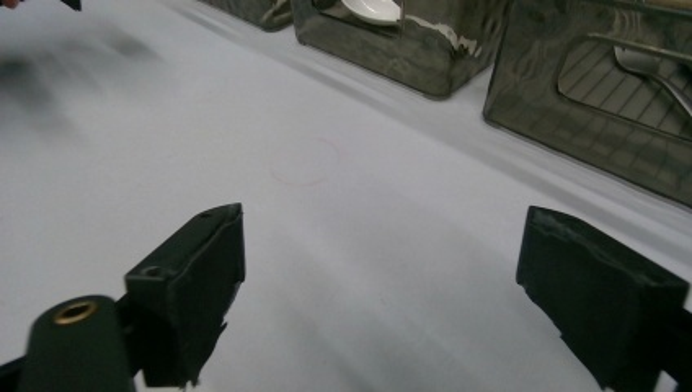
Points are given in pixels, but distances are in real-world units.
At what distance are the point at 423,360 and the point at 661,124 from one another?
19.7 centimetres

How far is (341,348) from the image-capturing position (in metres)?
0.126

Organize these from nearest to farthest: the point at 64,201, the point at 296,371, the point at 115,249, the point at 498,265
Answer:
the point at 296,371
the point at 498,265
the point at 115,249
the point at 64,201

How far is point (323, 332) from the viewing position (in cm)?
13.1

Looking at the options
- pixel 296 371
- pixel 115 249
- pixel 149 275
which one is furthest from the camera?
pixel 115 249

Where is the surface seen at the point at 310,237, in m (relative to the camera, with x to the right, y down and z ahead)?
(-0.016, 0.019, 0.160)

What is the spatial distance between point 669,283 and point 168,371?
9.0cm

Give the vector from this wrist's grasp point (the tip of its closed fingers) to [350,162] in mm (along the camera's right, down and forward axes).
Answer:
(-6, -25, 79)

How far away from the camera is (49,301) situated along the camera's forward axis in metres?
0.150

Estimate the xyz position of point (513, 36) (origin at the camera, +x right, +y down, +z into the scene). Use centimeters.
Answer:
(8.2, -7.8, 17.2)

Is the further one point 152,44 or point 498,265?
point 152,44

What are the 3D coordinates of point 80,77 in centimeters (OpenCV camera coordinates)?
(-21.7, -9.7, 28.9)

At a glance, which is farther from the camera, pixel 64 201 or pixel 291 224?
pixel 64 201

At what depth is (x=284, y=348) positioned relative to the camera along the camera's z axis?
0.128 meters

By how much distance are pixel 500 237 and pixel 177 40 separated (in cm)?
32.1

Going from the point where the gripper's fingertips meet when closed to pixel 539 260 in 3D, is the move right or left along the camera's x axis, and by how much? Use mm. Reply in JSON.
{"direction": "right", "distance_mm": 39}

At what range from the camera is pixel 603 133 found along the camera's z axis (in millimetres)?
168

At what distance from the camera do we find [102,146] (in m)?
0.223

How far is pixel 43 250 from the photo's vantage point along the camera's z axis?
170mm

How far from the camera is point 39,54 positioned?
0.322 metres

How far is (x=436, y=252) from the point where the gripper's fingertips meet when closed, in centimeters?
5.0

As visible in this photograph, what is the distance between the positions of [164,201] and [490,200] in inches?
6.44

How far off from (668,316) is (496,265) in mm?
82

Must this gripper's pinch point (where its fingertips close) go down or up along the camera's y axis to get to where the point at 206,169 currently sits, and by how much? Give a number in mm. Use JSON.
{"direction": "up", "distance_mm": 22}

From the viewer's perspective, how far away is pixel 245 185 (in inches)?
7.36

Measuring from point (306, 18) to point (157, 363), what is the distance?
268 millimetres

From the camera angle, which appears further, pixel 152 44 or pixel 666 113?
pixel 152 44
